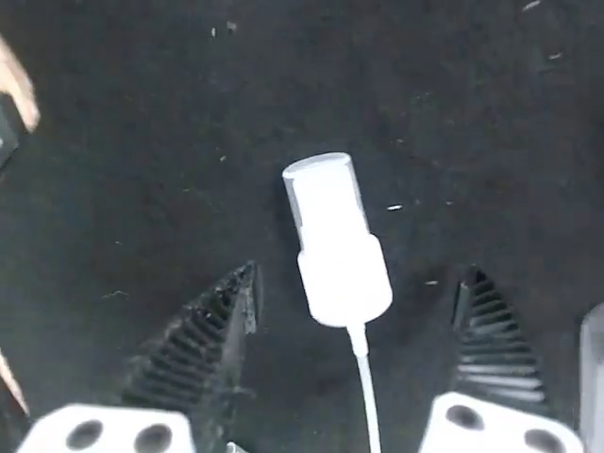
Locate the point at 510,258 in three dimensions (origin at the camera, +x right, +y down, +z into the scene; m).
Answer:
(0.063, 0.011, 0.127)

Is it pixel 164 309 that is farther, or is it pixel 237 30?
pixel 164 309

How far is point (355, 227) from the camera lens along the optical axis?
0.357ft

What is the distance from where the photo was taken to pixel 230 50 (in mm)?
105

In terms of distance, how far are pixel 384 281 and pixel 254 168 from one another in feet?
0.152

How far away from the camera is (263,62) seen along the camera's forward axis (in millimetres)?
106

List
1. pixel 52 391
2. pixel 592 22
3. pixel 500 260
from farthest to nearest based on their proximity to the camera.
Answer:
pixel 52 391, pixel 500 260, pixel 592 22

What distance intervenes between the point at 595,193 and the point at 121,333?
0.486ft

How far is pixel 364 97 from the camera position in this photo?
0.359 ft

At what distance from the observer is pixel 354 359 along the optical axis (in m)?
0.143

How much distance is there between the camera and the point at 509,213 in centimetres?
12.1

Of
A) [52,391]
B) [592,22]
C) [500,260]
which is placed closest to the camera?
[592,22]

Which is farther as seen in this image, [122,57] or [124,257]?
[124,257]

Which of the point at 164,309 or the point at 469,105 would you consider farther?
the point at 164,309

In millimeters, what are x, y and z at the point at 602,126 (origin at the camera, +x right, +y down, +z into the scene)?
(79, -25, 111)

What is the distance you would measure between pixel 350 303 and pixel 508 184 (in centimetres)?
5.5

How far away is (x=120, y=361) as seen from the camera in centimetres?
14.5

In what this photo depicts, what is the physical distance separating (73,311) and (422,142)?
11.8 cm

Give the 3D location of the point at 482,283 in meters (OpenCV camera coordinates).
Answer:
(0.048, 0.016, 0.110)

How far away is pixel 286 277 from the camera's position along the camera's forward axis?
0.430ft

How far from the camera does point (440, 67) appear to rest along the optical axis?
0.106 metres

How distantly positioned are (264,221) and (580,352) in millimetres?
109

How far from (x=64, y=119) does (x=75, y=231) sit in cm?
3.3
